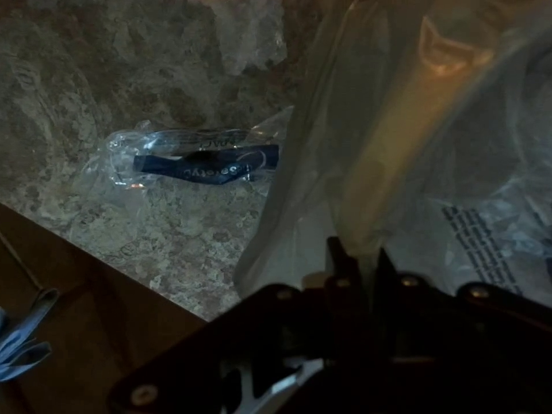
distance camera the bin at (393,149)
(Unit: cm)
13.7 cm
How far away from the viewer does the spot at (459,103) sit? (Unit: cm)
12.7 cm
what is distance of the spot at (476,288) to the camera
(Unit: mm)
121 mm
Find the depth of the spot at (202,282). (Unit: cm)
44.4 cm
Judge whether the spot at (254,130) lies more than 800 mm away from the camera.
no
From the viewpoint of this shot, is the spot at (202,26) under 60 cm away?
yes
